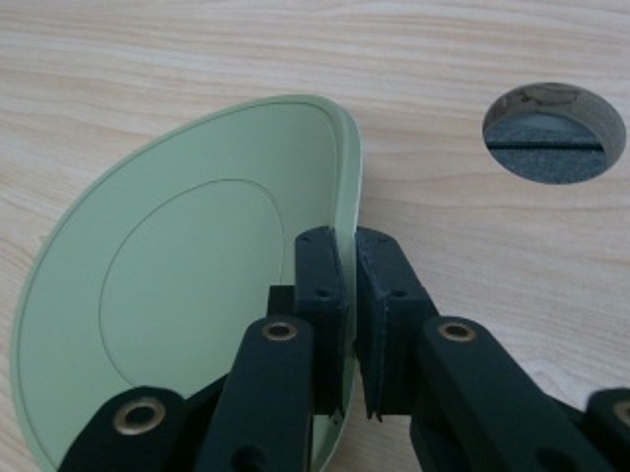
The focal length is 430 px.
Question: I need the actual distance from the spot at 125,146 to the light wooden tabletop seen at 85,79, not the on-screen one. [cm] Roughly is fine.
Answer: Around 6cm, point to point.

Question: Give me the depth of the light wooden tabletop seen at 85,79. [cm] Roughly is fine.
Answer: Maybe 24cm.

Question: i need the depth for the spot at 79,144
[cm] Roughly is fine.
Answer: That's 21cm.

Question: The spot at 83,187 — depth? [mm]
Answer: I'd say 200mm.

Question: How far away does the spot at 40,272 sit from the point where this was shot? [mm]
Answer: It's 169mm away.

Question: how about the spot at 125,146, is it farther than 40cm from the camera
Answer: no

